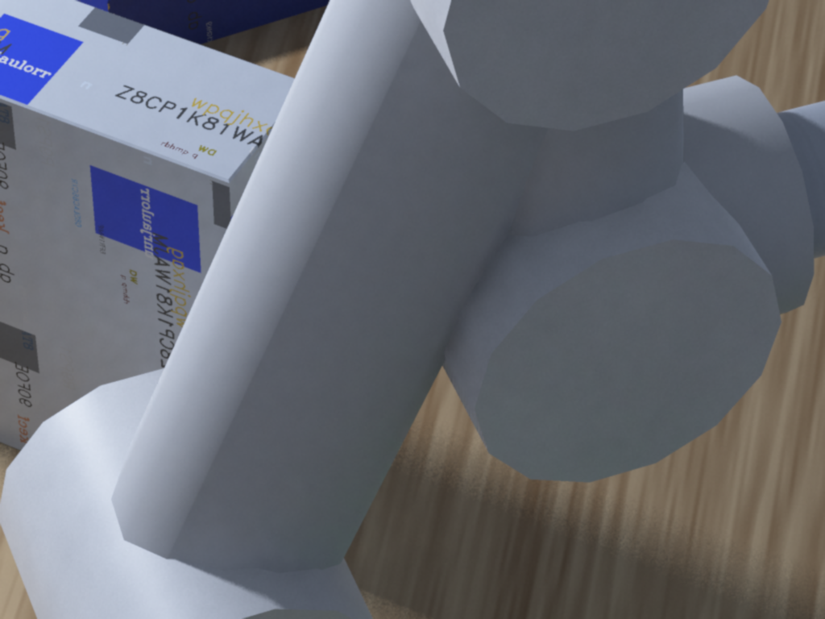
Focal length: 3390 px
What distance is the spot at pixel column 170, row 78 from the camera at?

about 117.3 cm

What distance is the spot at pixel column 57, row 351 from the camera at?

about 124.7 cm

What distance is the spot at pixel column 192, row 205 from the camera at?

about 115.5 cm

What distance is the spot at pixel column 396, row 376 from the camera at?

about 102.9 cm

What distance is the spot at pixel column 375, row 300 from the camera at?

about 100.4 cm

